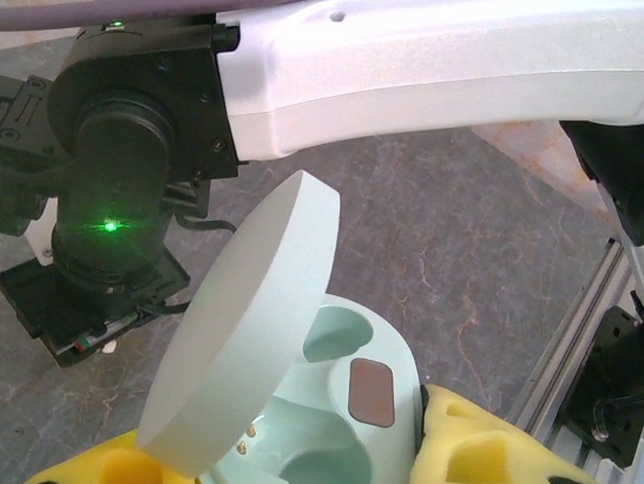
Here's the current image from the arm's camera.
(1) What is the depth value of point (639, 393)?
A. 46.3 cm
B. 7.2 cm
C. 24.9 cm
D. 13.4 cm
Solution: A.
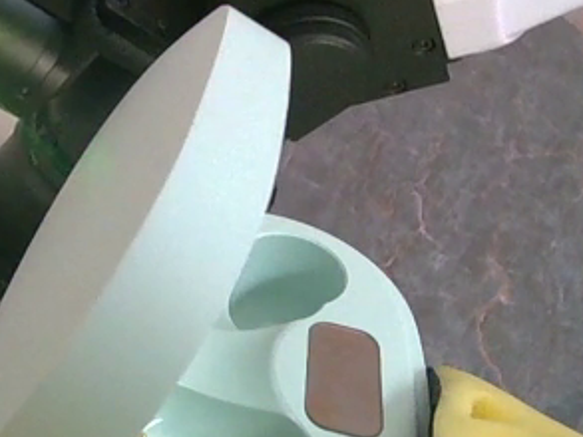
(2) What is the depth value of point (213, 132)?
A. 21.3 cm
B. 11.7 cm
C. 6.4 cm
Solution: C.
